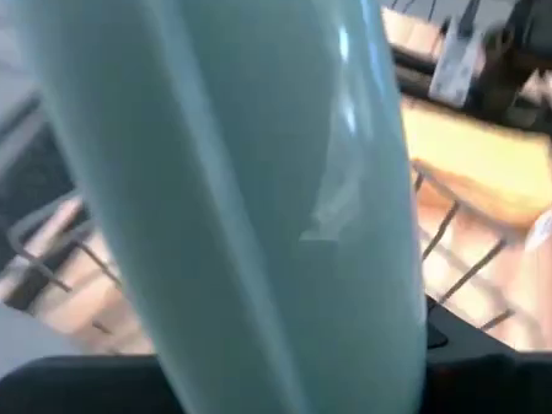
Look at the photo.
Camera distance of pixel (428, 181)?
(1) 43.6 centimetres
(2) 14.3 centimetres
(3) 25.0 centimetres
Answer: (1)
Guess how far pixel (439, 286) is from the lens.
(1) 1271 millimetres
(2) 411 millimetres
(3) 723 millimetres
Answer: (2)
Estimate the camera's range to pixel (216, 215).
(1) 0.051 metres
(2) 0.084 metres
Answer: (1)
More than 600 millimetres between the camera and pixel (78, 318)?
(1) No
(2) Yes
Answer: (1)
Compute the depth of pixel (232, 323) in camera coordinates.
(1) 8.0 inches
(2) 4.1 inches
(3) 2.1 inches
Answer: (3)
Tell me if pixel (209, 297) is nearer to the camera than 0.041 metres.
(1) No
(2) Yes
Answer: (1)
